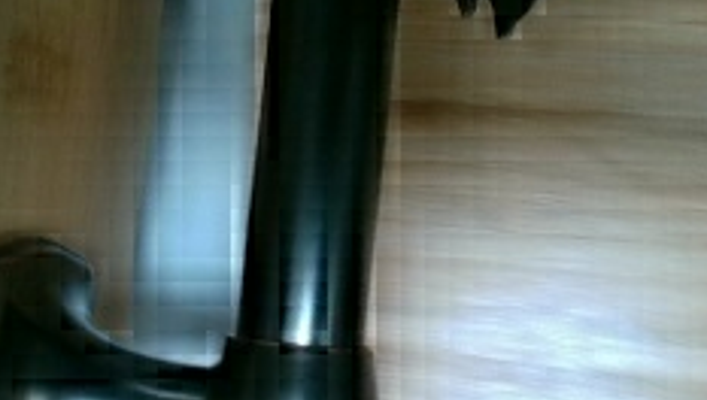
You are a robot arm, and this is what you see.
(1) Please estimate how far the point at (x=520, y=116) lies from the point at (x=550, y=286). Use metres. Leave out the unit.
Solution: 0.040
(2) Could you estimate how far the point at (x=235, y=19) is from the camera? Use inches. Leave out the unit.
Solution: 8.6
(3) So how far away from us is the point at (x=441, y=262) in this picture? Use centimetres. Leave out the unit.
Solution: 21.6
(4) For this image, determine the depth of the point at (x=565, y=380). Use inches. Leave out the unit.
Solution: 8.4
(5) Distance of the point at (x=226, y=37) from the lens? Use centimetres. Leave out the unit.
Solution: 21.8
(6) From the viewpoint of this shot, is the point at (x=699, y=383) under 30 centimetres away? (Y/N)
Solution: Y
